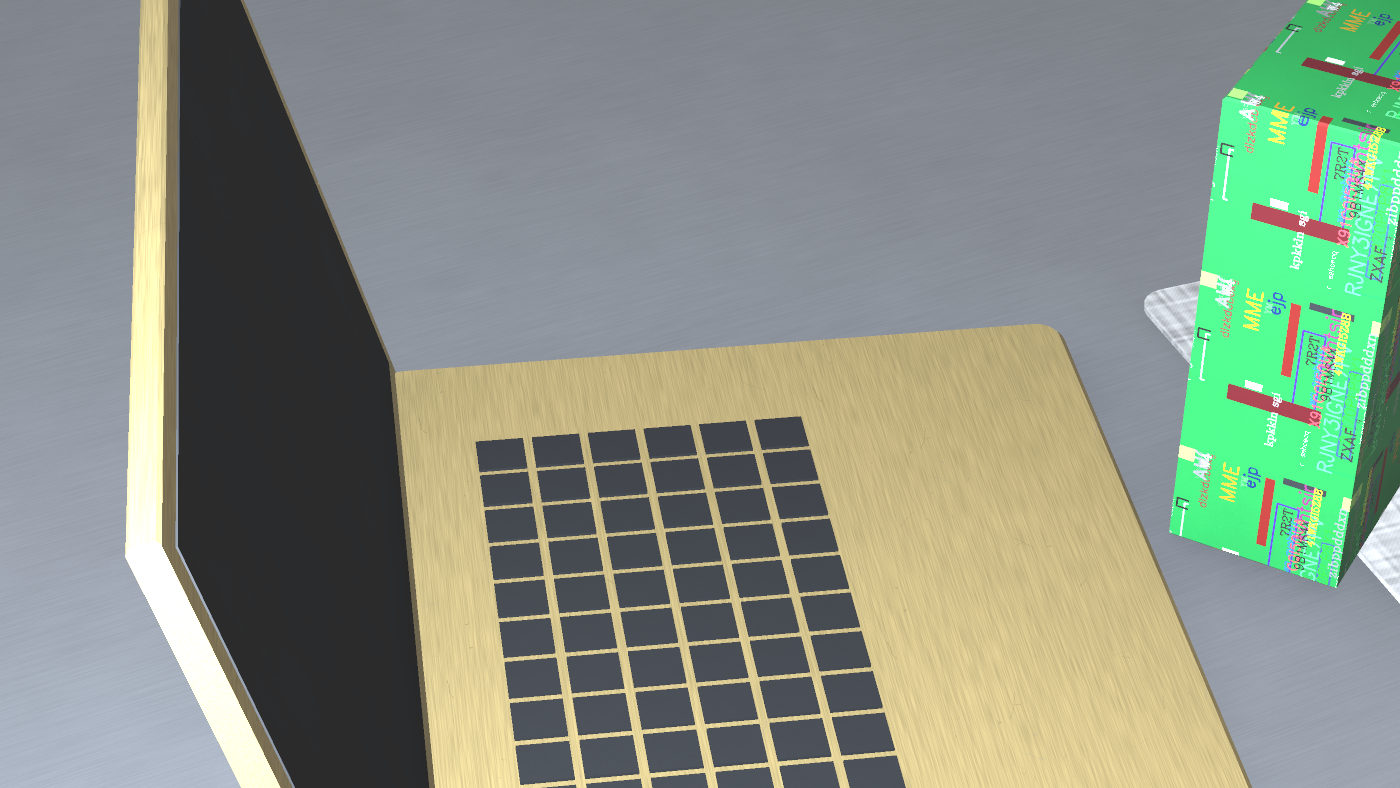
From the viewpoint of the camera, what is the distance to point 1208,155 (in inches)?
46.58

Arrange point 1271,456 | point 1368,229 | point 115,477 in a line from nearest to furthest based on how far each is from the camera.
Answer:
1. point 1368,229
2. point 1271,456
3. point 115,477

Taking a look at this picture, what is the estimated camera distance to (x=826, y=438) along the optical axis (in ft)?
3.308

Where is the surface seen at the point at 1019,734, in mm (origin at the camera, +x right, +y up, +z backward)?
(95, -101, -889)

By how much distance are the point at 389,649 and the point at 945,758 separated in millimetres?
167

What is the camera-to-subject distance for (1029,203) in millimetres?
1153

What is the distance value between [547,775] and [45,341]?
0.307m

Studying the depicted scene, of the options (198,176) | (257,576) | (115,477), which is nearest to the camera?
(257,576)

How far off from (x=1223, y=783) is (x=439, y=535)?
0.263 metres

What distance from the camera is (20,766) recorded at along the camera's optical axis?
35.13 inches

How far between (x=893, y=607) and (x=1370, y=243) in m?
0.185

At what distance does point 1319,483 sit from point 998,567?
0.104 meters

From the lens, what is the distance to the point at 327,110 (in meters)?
1.208

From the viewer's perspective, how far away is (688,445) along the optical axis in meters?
1.003

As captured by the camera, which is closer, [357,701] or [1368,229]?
[357,701]

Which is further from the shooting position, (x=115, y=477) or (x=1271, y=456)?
(x=115, y=477)

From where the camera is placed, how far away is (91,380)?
105.4cm

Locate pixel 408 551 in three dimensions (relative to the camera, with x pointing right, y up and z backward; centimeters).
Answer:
(-9.3, -5.0, -95.0)

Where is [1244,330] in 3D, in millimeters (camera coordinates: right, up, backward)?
(169, 20, -926)

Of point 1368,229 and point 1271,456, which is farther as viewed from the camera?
point 1271,456

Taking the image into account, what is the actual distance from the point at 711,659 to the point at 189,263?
24.7cm

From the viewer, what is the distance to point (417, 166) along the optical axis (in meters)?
1.173

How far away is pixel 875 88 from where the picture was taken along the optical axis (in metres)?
1.225
